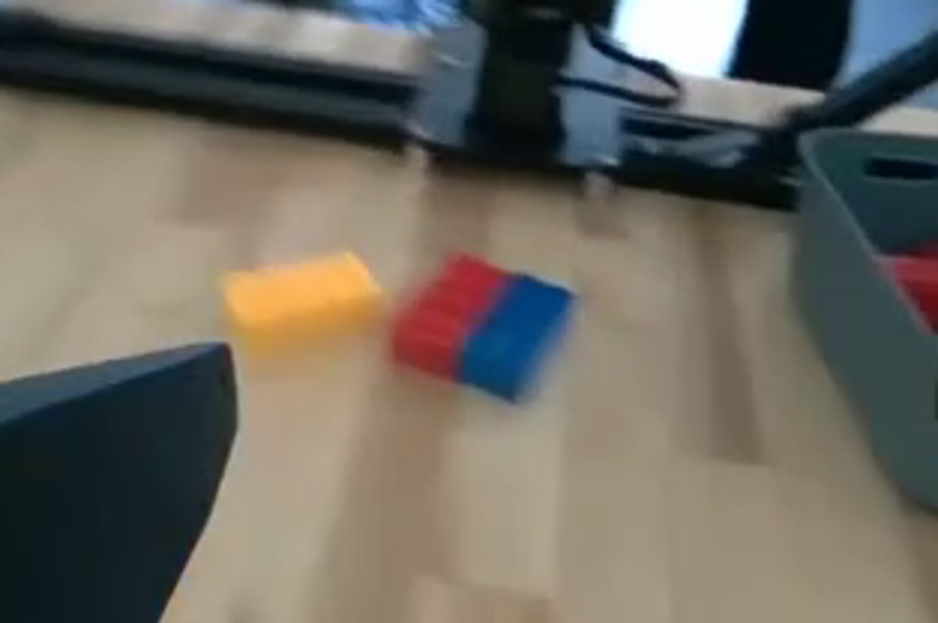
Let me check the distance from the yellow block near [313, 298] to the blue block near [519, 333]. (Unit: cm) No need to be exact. 9
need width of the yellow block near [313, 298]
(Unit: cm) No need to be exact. 3
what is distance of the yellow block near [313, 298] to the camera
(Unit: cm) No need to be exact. 43
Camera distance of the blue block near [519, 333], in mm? 426
